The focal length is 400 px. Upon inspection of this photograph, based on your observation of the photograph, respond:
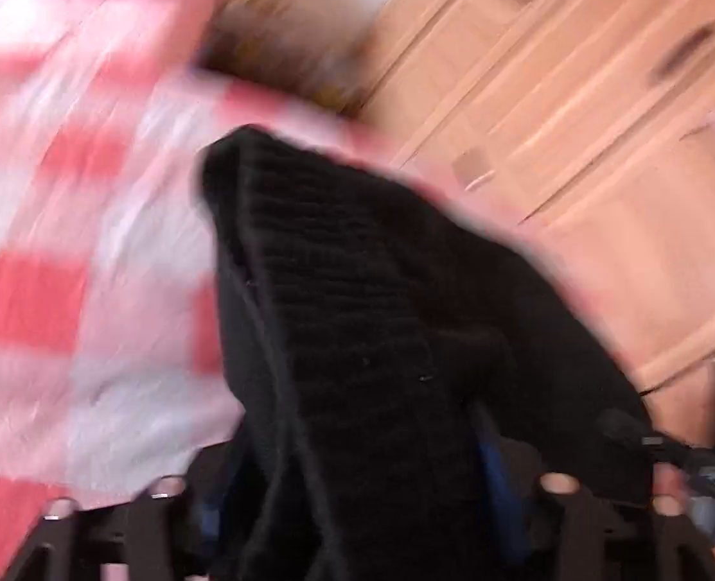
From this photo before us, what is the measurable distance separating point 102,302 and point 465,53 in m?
1.13

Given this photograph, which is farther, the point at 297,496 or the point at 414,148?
the point at 414,148

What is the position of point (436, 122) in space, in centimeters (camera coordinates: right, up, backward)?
(21.6, 47.0, -102.7)

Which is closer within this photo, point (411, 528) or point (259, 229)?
point (411, 528)

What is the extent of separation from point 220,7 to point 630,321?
4.593 ft

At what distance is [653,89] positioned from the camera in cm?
52.6

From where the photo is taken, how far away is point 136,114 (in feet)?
0.79

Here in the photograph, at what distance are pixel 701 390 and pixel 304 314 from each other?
2.135 feet

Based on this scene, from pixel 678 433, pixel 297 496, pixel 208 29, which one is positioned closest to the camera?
pixel 297 496

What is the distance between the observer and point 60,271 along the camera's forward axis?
160 millimetres

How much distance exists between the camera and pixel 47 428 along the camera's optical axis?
116 mm

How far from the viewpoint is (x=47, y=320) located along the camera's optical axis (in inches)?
5.60

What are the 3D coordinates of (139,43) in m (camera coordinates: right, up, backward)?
(-0.356, 0.409, -0.488)

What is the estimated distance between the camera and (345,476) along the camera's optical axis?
0.08 m

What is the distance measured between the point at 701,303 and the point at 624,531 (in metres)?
0.62

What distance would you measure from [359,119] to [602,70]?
91.5 centimetres

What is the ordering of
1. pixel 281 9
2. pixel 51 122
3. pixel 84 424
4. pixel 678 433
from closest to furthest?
pixel 84 424
pixel 51 122
pixel 678 433
pixel 281 9

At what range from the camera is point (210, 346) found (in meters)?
0.19

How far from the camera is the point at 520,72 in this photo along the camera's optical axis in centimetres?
80.1

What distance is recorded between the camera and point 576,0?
0.65 meters

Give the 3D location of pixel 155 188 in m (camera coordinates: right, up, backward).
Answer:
(-0.126, 0.065, -0.221)

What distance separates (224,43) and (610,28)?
3.474 ft
